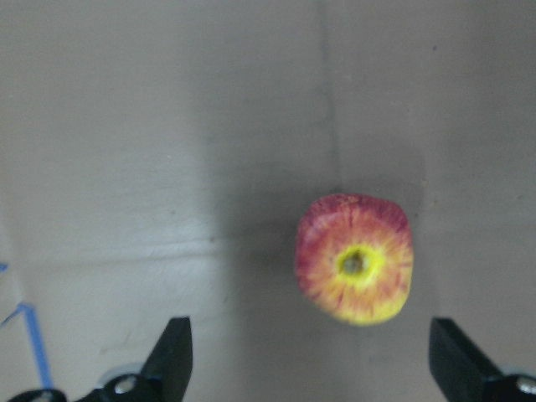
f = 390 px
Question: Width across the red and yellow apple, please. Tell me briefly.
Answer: The red and yellow apple: about 0.048 m.

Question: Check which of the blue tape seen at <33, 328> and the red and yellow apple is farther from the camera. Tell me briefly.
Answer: The farther one is the blue tape.

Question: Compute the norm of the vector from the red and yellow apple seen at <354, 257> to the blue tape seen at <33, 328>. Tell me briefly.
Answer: Estimated: 0.221 m.

